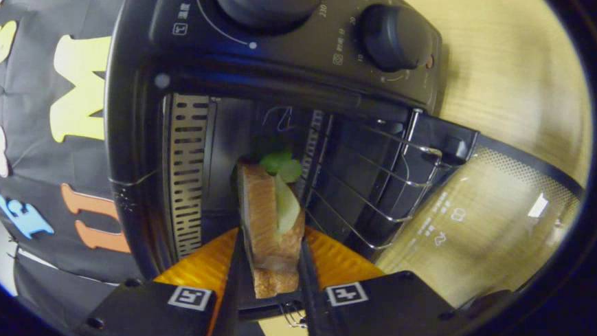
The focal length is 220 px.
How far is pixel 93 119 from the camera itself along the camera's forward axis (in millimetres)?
357

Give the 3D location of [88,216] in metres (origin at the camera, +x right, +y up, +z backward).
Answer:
(-0.612, -0.207, -0.416)

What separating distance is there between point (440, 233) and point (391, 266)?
0.193ft

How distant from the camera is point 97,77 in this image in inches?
12.70

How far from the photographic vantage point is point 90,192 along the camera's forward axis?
405mm

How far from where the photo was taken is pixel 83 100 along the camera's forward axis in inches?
12.91

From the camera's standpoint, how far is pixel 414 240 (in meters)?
0.15

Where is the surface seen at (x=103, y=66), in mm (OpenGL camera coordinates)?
(-471, 269, -317)

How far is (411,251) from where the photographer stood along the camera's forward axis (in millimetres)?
149

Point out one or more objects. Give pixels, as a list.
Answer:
- pale wood table [481, 27]
- sandwich [268, 219]
- open oven [206, 95]
- rack [364, 192]

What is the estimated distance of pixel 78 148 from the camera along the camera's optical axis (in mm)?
361

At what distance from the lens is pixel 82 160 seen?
375 millimetres
